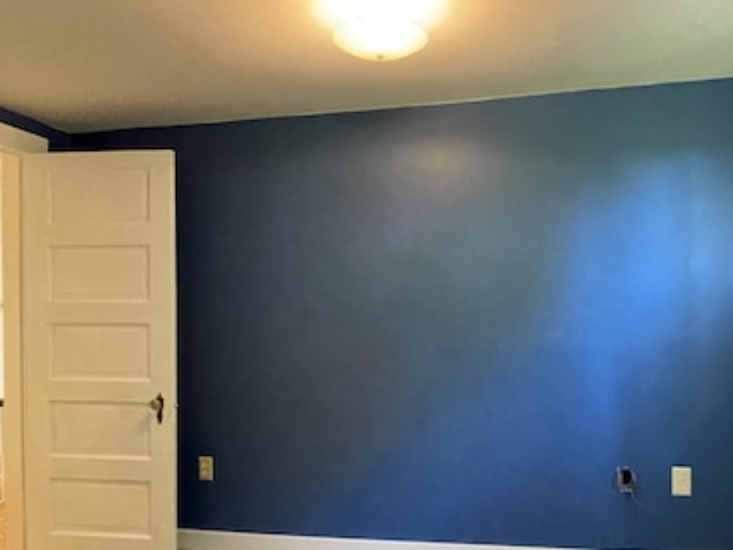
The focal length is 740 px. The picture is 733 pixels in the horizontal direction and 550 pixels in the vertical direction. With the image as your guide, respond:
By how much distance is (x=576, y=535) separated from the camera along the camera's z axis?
3.44 metres

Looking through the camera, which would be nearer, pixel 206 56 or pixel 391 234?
pixel 206 56

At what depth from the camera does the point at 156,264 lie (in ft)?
11.1

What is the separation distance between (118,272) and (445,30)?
1.80m

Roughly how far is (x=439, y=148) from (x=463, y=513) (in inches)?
67.8

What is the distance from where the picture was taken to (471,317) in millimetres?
3542

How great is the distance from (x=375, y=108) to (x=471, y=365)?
129 cm

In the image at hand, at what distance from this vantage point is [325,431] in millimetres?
3608

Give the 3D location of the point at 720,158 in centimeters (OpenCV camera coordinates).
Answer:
(152, -49, 345)

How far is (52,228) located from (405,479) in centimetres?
206

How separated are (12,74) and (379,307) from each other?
1868 mm

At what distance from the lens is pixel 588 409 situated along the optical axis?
11.3 feet

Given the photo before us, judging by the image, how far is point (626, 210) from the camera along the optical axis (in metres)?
3.48

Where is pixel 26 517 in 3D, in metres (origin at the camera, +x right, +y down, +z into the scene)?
(-1.63, 1.16, 3.34)

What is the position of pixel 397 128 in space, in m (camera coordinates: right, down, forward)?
(0.14, -0.68, 3.63)

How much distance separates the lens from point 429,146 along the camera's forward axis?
11.8ft

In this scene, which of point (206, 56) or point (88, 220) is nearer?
point (206, 56)

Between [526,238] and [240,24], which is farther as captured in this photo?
[526,238]

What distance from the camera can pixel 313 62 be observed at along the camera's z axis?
289 cm

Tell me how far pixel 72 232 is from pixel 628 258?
100 inches

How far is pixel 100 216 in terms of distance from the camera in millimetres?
3404
